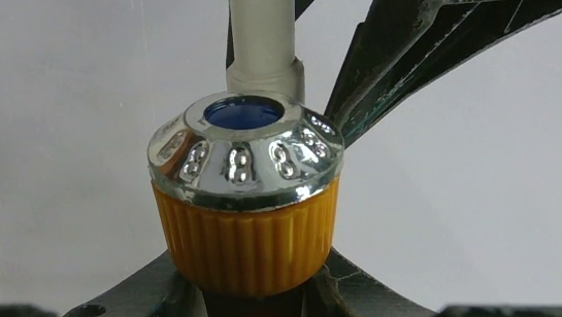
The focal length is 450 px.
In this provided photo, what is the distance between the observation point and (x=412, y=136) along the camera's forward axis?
0.569 m

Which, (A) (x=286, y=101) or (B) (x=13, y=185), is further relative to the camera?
(B) (x=13, y=185)

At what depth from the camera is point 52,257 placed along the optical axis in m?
0.576

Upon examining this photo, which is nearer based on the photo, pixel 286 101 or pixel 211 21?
pixel 286 101

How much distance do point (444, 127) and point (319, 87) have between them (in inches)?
6.52

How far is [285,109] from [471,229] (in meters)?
0.577

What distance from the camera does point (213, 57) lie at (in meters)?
0.537

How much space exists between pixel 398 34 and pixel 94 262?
1.827ft

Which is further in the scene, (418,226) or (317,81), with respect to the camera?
(418,226)

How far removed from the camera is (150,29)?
526 millimetres

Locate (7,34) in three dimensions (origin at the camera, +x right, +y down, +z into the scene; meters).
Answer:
(-0.326, -0.148, 0.517)

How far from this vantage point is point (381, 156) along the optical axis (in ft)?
1.879

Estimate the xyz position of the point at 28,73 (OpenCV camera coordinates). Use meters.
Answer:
(-0.307, -0.103, 0.527)

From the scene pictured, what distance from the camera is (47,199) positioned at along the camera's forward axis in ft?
1.836

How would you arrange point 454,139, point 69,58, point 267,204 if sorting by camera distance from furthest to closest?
point 454,139, point 69,58, point 267,204

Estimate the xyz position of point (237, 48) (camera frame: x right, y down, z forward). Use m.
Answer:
(-0.016, -0.040, 0.164)

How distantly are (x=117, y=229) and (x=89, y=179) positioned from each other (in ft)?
0.244

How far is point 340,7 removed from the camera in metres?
0.536

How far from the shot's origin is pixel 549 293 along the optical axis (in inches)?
24.73

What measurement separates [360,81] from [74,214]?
1.697 ft

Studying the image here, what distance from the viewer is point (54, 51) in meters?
0.525

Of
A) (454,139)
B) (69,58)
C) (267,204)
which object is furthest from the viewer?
(454,139)

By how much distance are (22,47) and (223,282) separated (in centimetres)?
55.1
